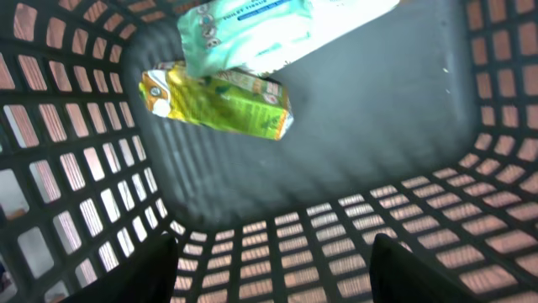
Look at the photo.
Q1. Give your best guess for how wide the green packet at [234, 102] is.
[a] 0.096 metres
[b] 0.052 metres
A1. [b] 0.052 metres

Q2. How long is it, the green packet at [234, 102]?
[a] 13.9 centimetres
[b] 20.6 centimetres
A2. [a] 13.9 centimetres

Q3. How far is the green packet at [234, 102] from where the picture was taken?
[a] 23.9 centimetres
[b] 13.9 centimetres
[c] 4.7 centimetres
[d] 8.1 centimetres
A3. [a] 23.9 centimetres

